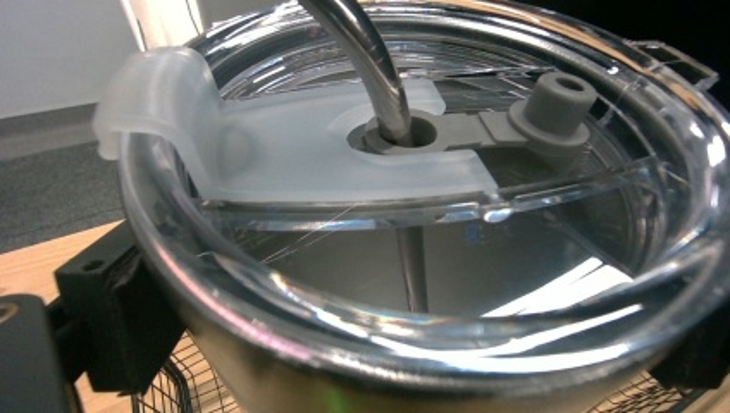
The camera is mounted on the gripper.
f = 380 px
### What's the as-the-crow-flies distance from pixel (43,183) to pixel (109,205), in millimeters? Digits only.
265

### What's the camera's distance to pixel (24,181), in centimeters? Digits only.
120.1

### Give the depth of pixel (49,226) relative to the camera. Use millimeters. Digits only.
1085

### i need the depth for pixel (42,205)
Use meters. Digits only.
1.134

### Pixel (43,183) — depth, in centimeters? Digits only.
120.2

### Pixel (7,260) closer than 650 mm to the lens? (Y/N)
Y.

